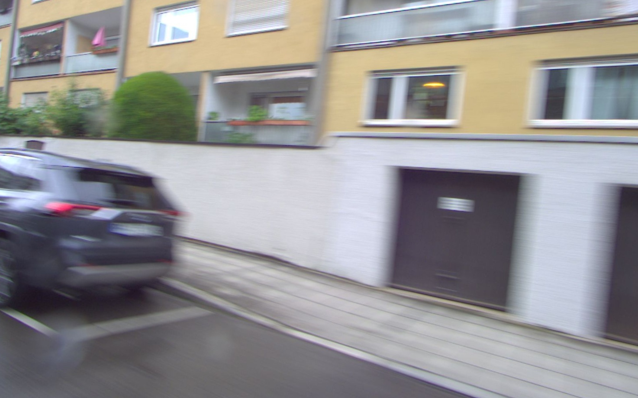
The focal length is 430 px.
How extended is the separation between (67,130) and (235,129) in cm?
499

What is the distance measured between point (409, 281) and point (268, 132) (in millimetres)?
7161

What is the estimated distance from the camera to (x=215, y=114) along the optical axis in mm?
14544

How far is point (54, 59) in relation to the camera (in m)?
18.9

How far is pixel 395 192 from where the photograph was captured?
7.63 meters

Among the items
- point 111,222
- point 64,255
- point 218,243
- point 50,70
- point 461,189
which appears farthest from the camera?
point 50,70

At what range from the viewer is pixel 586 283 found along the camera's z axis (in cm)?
594

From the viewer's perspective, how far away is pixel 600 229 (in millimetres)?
5917

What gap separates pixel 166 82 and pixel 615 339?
473 inches

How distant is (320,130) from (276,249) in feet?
14.7

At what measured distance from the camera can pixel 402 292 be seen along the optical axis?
7.40 meters

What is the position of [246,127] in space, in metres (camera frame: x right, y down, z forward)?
(-2.24, -2.13, 13.19)

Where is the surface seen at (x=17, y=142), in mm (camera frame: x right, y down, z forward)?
(-10007, -1806, 13934)

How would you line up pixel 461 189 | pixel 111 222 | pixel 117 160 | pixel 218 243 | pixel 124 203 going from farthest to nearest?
pixel 117 160, pixel 218 243, pixel 461 189, pixel 124 203, pixel 111 222

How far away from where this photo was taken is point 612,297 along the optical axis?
5.98 metres

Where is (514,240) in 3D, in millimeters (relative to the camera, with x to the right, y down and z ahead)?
(2993, 622, 6630)

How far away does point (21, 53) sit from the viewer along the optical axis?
21.4 m

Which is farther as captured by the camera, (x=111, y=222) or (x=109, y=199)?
(x=109, y=199)

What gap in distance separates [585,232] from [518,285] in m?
1.17

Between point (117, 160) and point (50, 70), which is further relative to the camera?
point (50, 70)

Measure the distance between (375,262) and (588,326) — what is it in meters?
3.17

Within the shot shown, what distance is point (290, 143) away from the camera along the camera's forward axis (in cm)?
1254

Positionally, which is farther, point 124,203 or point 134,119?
point 134,119
